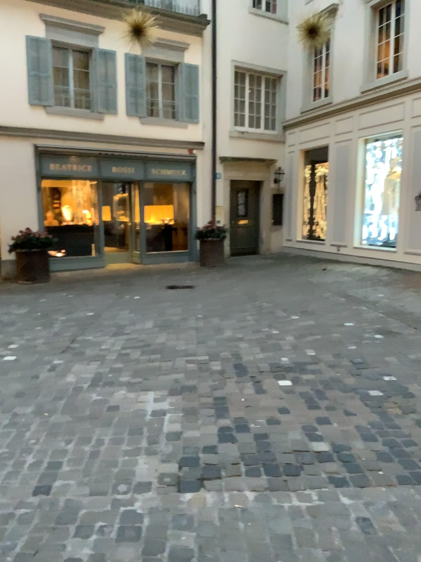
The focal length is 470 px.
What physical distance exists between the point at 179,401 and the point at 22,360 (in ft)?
5.57

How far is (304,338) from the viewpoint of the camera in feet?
15.2

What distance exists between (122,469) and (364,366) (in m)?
2.24

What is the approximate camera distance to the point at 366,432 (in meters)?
2.80

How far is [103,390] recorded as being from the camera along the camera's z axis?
3.42m

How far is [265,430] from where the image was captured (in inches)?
112

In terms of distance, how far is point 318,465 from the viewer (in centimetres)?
246

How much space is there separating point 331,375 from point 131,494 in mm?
1988

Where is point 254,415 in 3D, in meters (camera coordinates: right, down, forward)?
(0.29, 0.91, 3.05)

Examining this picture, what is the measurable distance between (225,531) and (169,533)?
0.24 metres

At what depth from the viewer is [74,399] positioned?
3268 millimetres

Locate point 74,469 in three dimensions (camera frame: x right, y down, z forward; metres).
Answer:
(-0.70, 1.01, 2.42)

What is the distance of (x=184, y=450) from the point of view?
2.62 m

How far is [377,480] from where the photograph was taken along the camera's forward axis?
2.33m

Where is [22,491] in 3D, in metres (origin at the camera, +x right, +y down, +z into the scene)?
(-0.90, 1.04, 2.25)

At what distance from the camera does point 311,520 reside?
6.67ft
